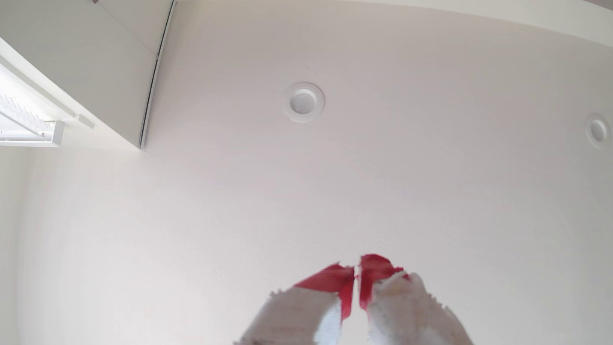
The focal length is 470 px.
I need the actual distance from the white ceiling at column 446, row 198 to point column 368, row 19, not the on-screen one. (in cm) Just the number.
19.1
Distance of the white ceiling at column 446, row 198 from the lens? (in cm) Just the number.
39.7
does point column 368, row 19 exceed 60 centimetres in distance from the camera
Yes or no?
No
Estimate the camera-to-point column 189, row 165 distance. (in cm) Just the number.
41.7
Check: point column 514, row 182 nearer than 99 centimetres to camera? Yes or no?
Yes
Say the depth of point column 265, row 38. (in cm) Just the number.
44.0
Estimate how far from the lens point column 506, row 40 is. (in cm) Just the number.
42.6
